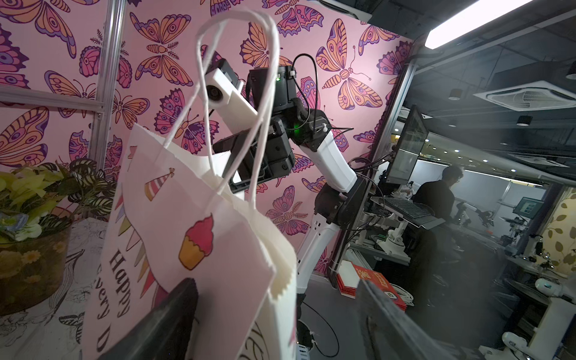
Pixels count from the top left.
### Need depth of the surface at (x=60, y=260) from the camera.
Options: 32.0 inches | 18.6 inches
18.6 inches

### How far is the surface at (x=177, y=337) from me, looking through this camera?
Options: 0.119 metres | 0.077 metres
0.077 metres

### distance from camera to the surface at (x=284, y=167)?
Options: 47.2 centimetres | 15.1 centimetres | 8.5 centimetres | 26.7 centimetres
26.7 centimetres

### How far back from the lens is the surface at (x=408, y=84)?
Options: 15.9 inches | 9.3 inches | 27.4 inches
27.4 inches

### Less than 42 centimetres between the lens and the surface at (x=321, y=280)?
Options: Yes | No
No

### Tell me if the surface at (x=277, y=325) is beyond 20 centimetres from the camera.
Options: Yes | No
No

